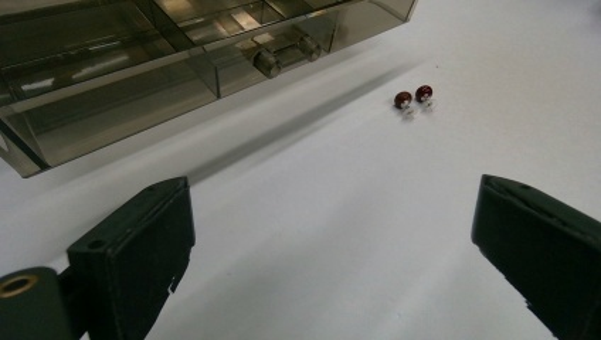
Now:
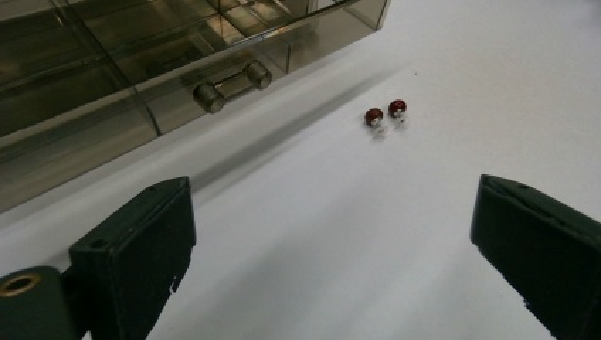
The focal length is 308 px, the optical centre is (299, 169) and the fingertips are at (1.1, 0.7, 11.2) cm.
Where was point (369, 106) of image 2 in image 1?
[398, 90]
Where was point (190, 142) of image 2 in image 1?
[233, 117]
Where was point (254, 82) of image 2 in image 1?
[306, 54]
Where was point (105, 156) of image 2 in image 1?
[170, 114]
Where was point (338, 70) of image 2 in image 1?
[365, 60]
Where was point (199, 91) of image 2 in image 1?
[259, 57]
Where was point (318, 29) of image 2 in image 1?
[346, 20]
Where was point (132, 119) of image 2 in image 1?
[193, 87]
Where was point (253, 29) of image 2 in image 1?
[295, 12]
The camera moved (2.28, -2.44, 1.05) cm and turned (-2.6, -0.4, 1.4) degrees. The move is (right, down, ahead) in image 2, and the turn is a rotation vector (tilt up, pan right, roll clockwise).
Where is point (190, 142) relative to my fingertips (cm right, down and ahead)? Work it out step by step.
In image 1: (233, 117)
Lens distortion: small
Without the rotation = (233, 117) rotated by (2.6, 0.4, -1.4) degrees = (233, 104)
Parallax in x = 233 - 190 = 43 px
Pixels from centre = 233 - 299 = -66 px
Depth = (focal length × move right - pixels from centre × move ahead) / parallax = (308 × 2.28 - (-66) × 1.05) / 43 = (702.24 - (-69.3)) / 43 = 771.54 / 43 = 17.9 cm
Right of the camera = (x - centre x) × depth / focal length = (190 - 299) × 17.9 / 308 = -6.3 cm
Down from the camera = (y - centre y) × depth / focal length = (142 - 169) × 17.9 / 308 = -1.6 cm
From the fingertips = (right, down, depth) - fingertips = (-6.3, -1.6, 17.9) - (1.1, 0.7, 11.2) = (-7.4, -2.3, 6.7) cm
Would closing now pinch that exact spot? no
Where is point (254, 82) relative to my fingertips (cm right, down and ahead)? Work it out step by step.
In image 1: (306, 54)
Lens distortion: small
Without the rotation = (306, 54) rotated by (2.6, 0.4, -1.4) degrees = (305, 38)
Parallax in x = 305 - 254 = 51 px
Pixels from centre = 305 - 299 = 6 px
Depth = (focal length × move right - pixels from centre × move ahead) / parallax = (308 × 2.28 - 6 × 1.05) / 51 = (702.24 - 6.3) / 51 = 695.94 / 51 = 13.6 cm
Right of the camera = (x - centre x) × depth / focal length = (254 - 299) × 13.6 / 308 = -2.0 cm
Down from the camera = (y - centre y) × depth / focal length = (82 - 169) × 13.6 / 308 = -3.8 cm
From the fingertips = (right, down, depth) - fingertips = (-2.0, -3.8, 13.6) - (1.1, 0.7, 11.2) = (-3.1, -4.5, 2.4) cm
Would closing now pinch that exact spot? no
